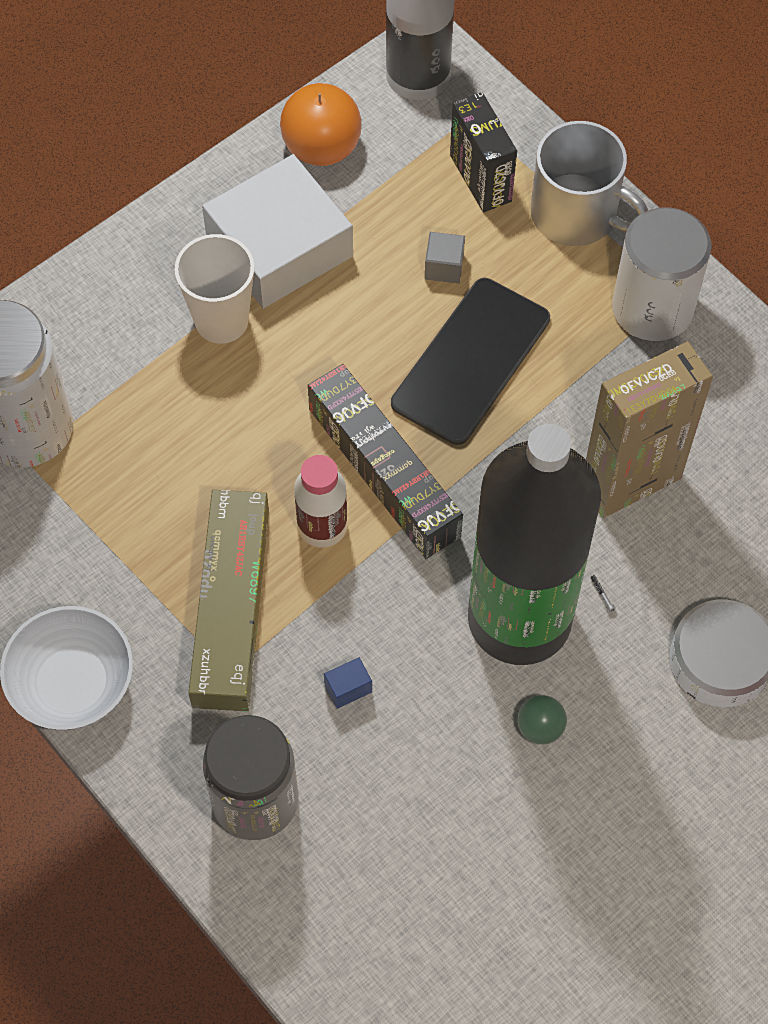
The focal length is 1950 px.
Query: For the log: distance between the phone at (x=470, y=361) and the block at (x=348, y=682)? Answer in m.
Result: 0.33 metres
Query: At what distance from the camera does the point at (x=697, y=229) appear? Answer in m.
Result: 1.67 metres
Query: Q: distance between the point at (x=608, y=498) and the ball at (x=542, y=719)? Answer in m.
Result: 0.21 metres
